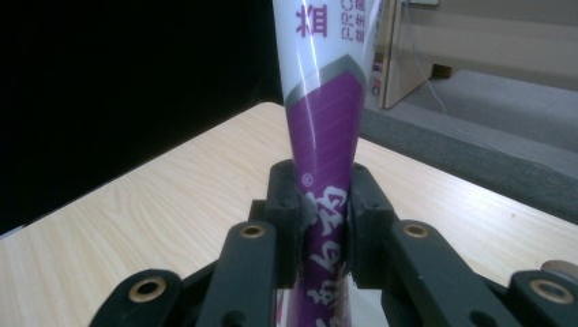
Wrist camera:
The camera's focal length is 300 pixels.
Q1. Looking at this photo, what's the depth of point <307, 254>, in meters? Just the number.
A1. 0.085

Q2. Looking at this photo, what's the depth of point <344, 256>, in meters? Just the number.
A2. 0.087

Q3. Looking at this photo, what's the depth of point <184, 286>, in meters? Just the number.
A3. 0.061

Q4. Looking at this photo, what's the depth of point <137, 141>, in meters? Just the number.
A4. 0.694

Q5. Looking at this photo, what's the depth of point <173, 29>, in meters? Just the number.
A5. 0.686

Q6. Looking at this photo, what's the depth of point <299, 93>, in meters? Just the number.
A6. 0.080

